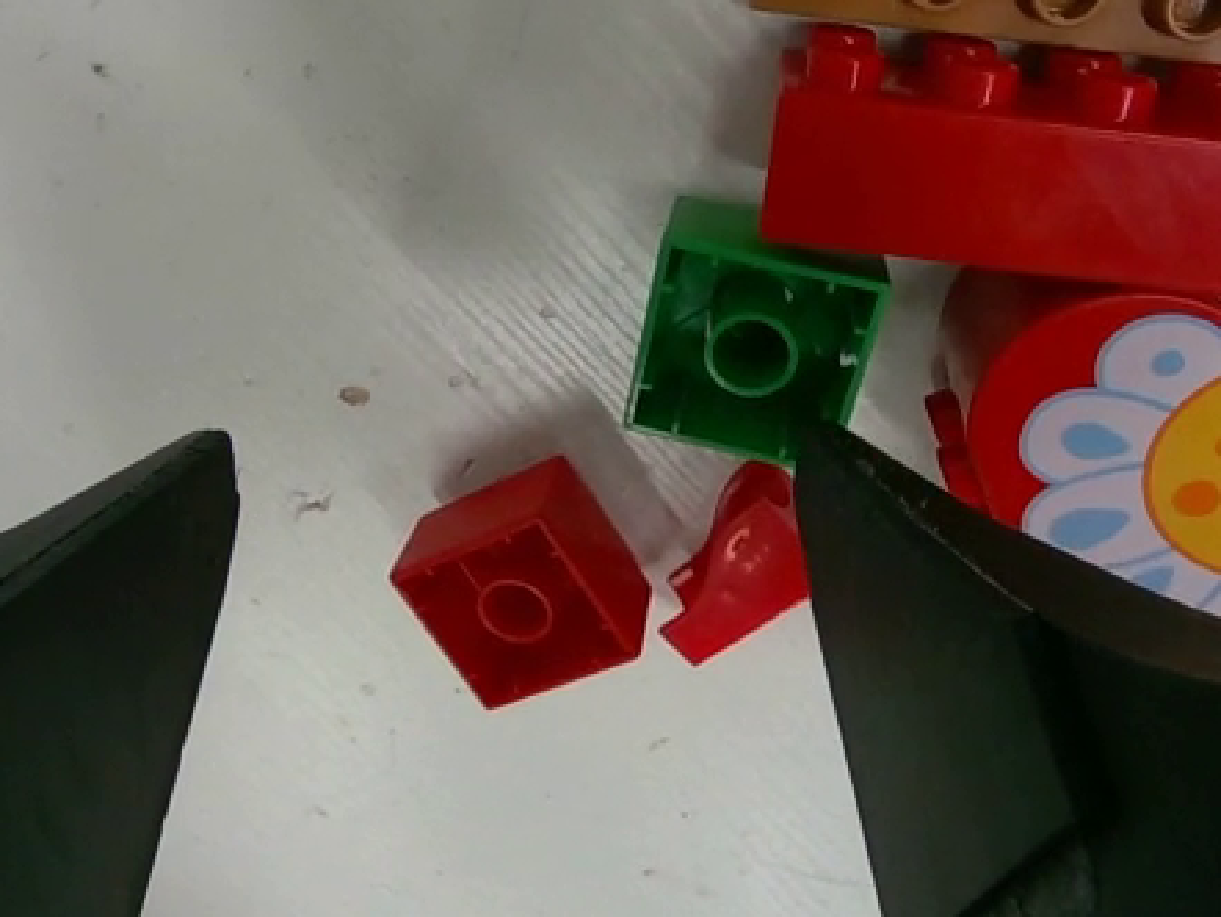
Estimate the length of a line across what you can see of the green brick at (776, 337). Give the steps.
True size ~ 3.1 cm
Opposite edges: (651, 306), (866, 360)
Size in pixels = sqrt((866 - 651)**2 + (360 - 306)**2) = 222 px
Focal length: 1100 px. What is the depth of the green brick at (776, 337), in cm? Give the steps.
Depth = focal length * true size / size in pixels = 1100 * 3.1 / 222 = 15.4 cm
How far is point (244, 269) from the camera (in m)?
0.191
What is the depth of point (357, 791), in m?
0.239
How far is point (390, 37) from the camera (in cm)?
16.9
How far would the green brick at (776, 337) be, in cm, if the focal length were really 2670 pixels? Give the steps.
Depth = focal length * true size / size in pixels = 2670 * 3.1 / 222 = 37.3 cm
